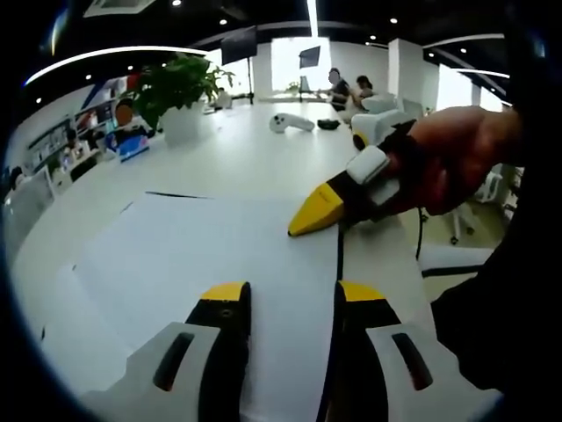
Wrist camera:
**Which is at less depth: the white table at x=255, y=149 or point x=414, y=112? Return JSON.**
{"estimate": "white table at x=255, y=149"}

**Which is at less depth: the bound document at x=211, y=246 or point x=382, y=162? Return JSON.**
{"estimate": "point x=382, y=162"}

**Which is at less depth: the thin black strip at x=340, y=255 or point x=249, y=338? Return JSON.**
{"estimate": "point x=249, y=338"}

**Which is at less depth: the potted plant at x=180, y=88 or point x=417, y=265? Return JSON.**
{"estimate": "point x=417, y=265"}

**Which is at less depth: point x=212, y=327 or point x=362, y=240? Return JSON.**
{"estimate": "point x=212, y=327"}

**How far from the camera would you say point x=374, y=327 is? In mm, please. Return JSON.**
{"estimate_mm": 61}

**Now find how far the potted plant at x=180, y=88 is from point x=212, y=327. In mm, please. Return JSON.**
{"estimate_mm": 596}

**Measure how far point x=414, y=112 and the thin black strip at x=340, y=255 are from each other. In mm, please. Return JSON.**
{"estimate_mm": 2575}

